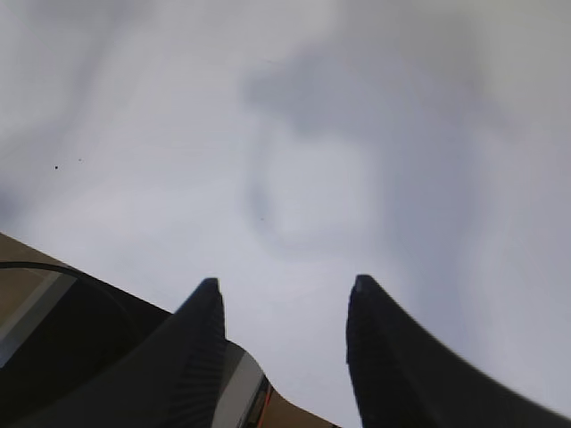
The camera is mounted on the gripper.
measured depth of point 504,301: 330 mm
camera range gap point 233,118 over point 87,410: 269 mm
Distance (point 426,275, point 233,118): 189 mm
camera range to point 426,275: 333 mm
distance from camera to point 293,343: 345 mm
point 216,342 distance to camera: 106 mm
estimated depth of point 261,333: 346 mm
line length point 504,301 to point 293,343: 163 mm
